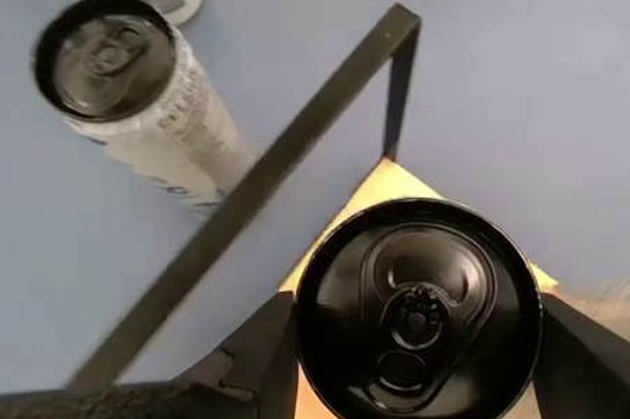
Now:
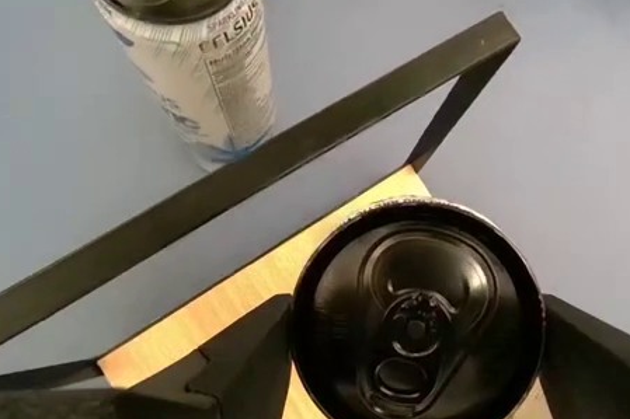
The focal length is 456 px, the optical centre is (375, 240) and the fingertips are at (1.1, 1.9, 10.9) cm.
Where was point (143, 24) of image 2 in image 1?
[109, 124]
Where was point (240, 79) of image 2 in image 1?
[206, 138]
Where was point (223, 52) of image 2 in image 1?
[182, 121]
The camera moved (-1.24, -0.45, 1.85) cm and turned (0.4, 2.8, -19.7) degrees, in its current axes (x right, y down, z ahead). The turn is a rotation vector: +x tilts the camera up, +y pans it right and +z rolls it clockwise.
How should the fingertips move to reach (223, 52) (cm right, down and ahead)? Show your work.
Match in image 1: (182, 121)
Lens distortion: small
With the camera's turn undone = (182, 121) rotated by (-0.4, -2.8, 19.7) degrees = (208, 59)
Shift in x = 208 − 223 = -15 px
Pixels from centre = 208 − 375 = -167 px
Depth = (focal length × move right − pixels from centre × move ahead) / shift = (456 × (-1.24) − (-167) × 1.85) / (-15) = (-565.44 − (-308.95)) / (-15) = -256.49 / (-15) = 17.1 cm
Right of the camera = (x − centre x) × depth / focal length = (223 − 375) × 17.1 / 456 = -5.7 cm
Down from the camera = (y − centre y) × depth / focal length = (52 − 240) × 17.1 / 456 = -7.1 cm
From the fingertips = (right, down, depth) − fingertips = (-5.7, -7.1, 17.1) − (1.1, 1.9, 10.9) = (-6.8, -9.0, 6.2) cm
Between the fingers? no
